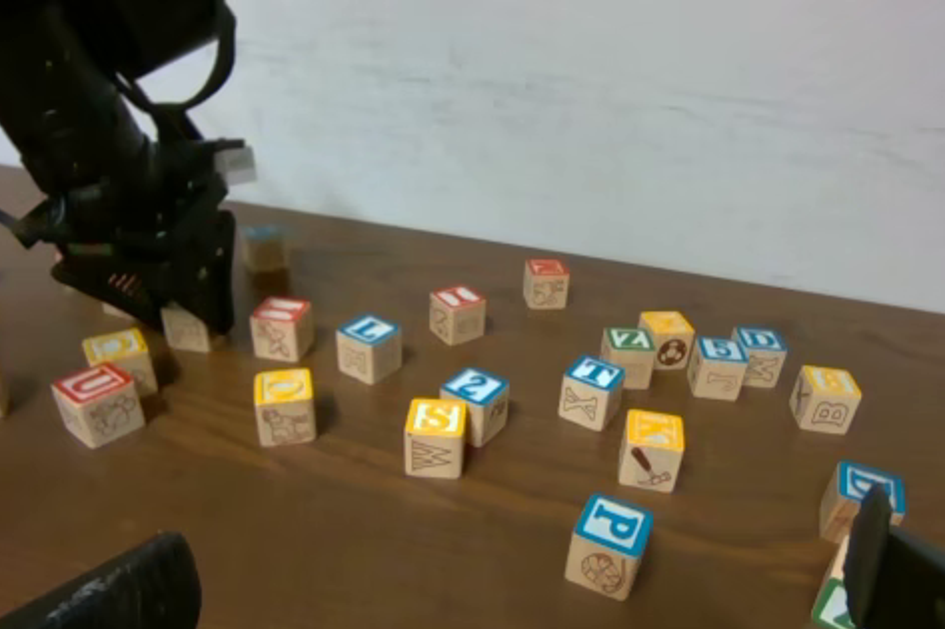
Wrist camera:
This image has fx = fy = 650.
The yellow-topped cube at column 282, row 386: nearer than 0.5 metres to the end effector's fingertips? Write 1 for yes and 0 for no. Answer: 1
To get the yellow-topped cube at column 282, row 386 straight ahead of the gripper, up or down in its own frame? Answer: down
